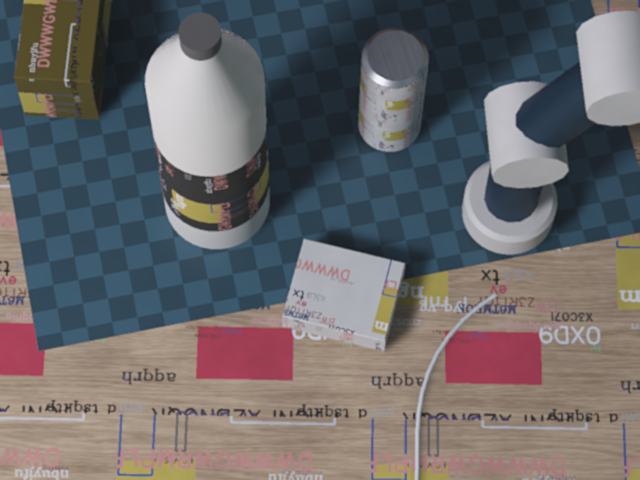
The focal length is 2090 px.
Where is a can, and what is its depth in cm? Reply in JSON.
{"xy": [392, 89], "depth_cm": 165.7}
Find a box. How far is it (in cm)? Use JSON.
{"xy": [343, 295], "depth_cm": 170.0}
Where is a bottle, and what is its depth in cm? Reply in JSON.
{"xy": [210, 133], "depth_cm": 152.6}
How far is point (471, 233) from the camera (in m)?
1.739
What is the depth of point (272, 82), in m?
1.799
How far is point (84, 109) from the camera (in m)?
1.766
